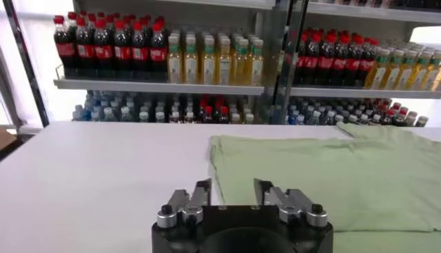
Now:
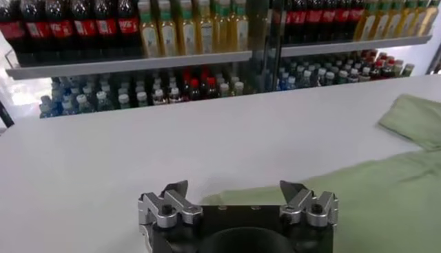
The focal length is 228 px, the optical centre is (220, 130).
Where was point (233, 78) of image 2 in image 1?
[246, 109]
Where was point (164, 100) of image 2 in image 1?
[179, 122]
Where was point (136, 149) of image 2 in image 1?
[139, 154]
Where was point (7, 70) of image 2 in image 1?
[54, 80]
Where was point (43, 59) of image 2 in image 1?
[84, 74]
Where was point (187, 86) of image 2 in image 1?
[201, 112]
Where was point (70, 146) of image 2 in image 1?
[89, 144]
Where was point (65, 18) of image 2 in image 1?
[108, 43]
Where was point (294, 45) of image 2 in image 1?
[305, 86]
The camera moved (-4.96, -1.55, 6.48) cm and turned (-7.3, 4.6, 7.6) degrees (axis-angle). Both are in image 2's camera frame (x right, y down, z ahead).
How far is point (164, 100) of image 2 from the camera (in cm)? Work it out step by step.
Same point in image 1: (179, 122)
Lens distortion: small
Without the rotation = (179, 122) rotated by (7.3, -4.6, -7.6) degrees = (157, 99)
Disparity in x = 157 - 164 = -7 px, too small to triangulate
Estimated depth ~ 95.5 cm
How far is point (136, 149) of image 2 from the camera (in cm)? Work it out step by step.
Same point in image 1: (139, 154)
Lens distortion: small
Without the rotation = (139, 154) rotated by (7.3, -4.6, -7.6) degrees = (121, 137)
Disparity in x = 121 - 136 = -15 px
Pixels from centre = 121 - 220 = -99 px
Depth = (focal length * move right - pixels from centre * move ahead) / disparity = (228 * (-4.96) - (-99) * 6.48) / (-15) = (-1130.88 - (-641.52)) / (-15) = -489.36 / (-15) = 32.6 cm
